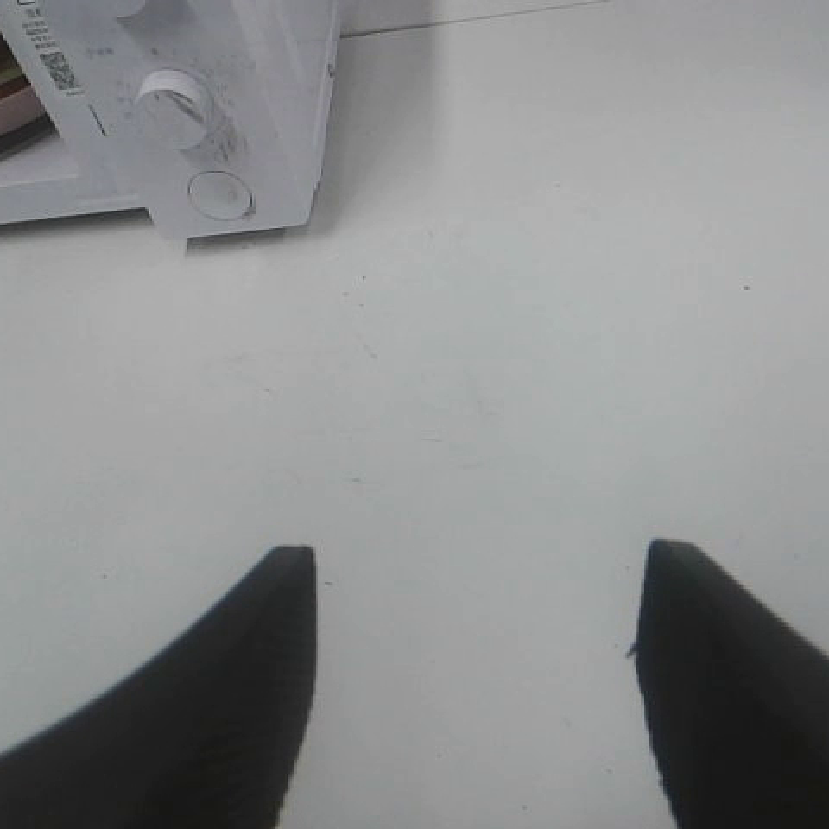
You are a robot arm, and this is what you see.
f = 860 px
the microwave at x=254, y=87 lateral offset from jaws	left by 11 centimetres
required vertical end effector shift to the microwave at x=254, y=87, wrist frame	up by 5 centimetres
gripper advance needed to reach the microwave at x=254, y=87	38 centimetres
